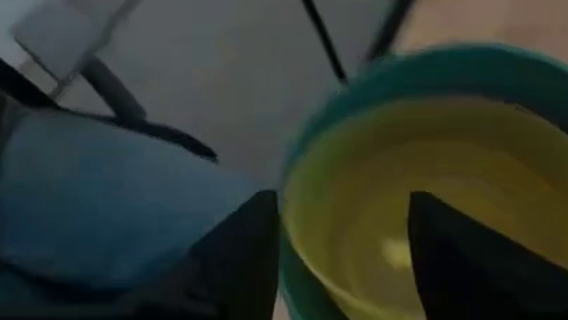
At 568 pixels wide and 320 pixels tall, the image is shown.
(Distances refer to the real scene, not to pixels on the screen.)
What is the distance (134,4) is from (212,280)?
7.553 ft

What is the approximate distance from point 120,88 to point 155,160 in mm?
304

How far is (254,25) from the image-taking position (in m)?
1.643

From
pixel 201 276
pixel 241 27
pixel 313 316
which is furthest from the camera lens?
pixel 241 27

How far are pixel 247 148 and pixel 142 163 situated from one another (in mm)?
775

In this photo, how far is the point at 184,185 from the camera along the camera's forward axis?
550mm

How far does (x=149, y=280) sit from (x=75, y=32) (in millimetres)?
365

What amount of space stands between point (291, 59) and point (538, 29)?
1.172 meters

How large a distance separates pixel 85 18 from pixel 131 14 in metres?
1.580

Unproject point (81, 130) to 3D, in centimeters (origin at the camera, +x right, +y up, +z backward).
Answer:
(-27.6, 4.1, -61.9)

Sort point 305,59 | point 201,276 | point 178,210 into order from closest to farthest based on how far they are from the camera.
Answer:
1. point 201,276
2. point 178,210
3. point 305,59

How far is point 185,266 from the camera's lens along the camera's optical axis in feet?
0.231

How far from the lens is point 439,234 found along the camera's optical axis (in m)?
0.081

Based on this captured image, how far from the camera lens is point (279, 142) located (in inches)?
51.31

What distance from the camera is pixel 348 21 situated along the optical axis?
1.343 metres

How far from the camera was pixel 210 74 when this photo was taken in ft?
5.246

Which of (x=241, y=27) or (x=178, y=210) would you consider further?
(x=241, y=27)

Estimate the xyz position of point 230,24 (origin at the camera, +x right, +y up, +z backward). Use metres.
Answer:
(-0.205, 0.522, -1.712)

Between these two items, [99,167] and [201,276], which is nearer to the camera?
[201,276]

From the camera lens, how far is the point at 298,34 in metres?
1.516

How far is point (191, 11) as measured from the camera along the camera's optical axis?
1.883m

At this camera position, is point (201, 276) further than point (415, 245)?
No

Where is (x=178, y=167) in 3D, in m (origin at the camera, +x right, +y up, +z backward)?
(-0.130, -0.009, -0.564)
